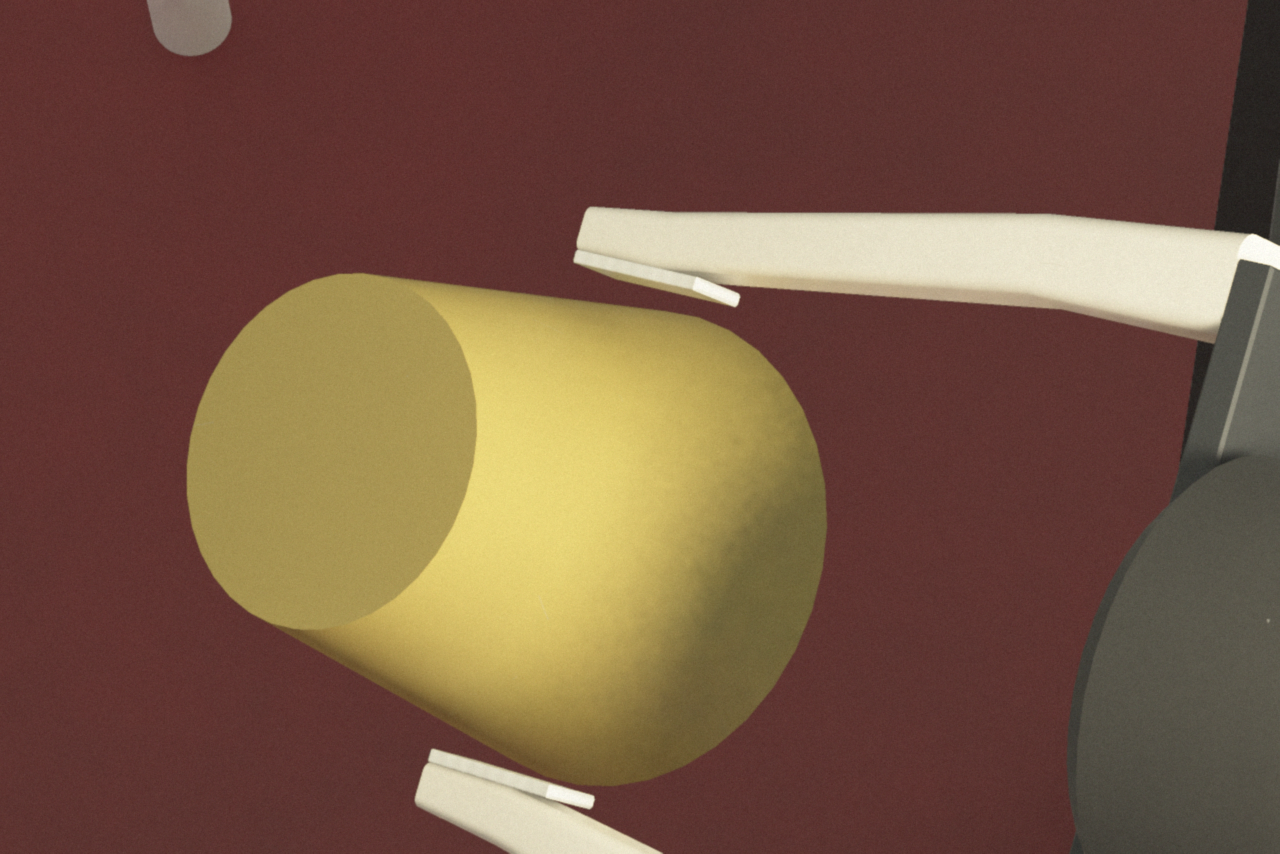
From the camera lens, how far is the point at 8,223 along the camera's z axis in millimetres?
1947

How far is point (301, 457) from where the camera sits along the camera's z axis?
0.826 metres

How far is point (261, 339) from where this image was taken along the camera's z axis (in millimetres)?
835

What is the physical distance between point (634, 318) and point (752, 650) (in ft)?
0.179

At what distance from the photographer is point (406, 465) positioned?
0.814 meters

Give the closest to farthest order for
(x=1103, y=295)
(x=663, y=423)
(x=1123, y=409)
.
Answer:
(x=1103, y=295)
(x=663, y=423)
(x=1123, y=409)

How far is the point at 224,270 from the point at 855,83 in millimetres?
231

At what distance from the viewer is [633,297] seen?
192.9 cm

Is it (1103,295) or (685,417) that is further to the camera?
(685,417)

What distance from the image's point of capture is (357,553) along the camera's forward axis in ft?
2.677

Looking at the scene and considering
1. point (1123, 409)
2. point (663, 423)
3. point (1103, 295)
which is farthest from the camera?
point (1123, 409)

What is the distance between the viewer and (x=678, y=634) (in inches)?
33.27

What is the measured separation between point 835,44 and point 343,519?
45.77 inches

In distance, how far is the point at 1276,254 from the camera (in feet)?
2.575

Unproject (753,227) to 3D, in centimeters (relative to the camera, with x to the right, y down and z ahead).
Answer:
(1.7, -3.0, 82.8)

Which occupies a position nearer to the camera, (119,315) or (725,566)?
(725,566)

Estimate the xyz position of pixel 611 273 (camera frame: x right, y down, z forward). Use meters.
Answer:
(-0.004, -0.023, 0.846)

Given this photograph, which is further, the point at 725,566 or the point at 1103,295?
the point at 725,566

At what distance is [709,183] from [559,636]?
3.676ft

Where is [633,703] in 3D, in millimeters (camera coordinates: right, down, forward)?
(-1, 42, 851)

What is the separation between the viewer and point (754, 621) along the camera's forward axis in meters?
0.854

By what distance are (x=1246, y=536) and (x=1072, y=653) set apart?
3.701ft

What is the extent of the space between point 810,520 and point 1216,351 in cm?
10.4
